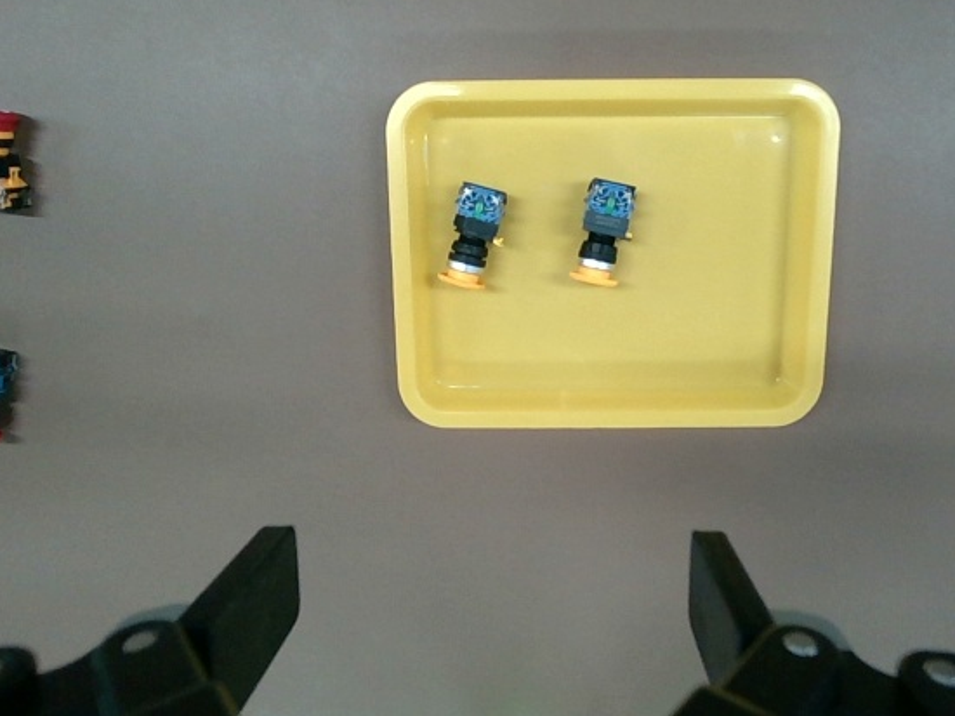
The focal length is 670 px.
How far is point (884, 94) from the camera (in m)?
0.51
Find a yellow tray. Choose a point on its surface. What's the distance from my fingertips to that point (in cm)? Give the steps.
Where the fingertips would meet: at (501, 548), depth ~ 16.4 cm
Yellow tray: at (709, 336), depth ~ 54.7 cm
Forward = object depth - fingertip depth = 54.7 - 16.4 = 38.3 cm
Right of the fingertips ~ 14.4 cm
Down from the fingertips ~ -3.3 cm
Straight-line distance = sqrt(forward**2 + right**2 + down**2) = sqrt(38.3**2 + 14.4**2 + (-3.3)**2) = 41.1 cm
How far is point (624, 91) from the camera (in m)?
0.49
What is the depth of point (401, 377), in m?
0.53
